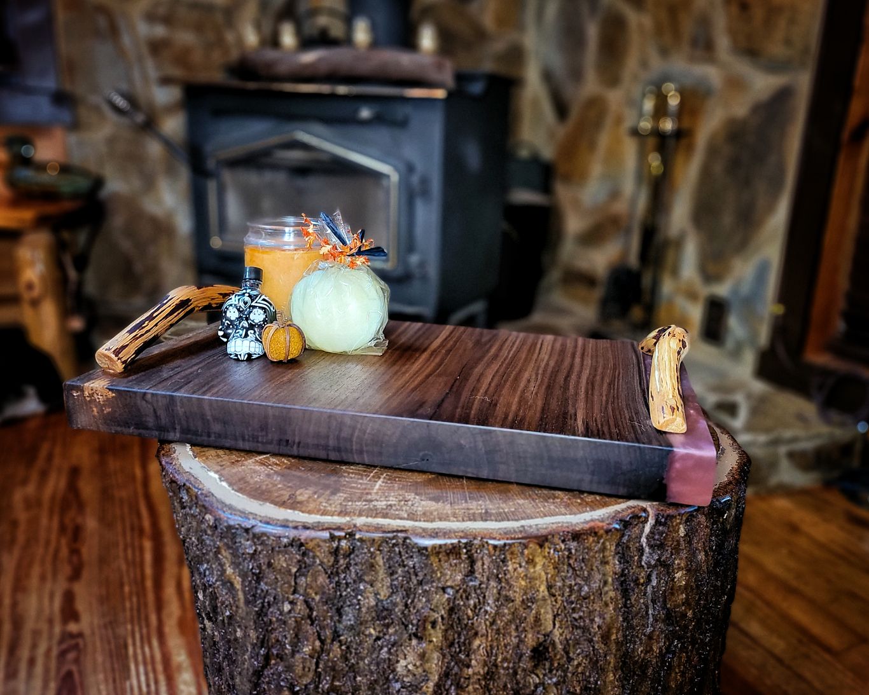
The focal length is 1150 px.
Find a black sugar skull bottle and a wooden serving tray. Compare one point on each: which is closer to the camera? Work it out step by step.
Black sugar skull bottle: at (246, 318), depth ~ 112.7 cm
Wooden serving tray: at (424, 410), depth ~ 100.7 cm
Compare the depths: 100.7 < 112.7
Closer: wooden serving tray
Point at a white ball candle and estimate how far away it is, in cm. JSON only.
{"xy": [340, 308], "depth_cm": 111.7}
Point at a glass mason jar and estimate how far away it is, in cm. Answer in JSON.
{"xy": [280, 255], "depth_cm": 118.8}
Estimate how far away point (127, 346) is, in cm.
107.7
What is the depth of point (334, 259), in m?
1.13
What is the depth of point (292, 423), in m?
1.02
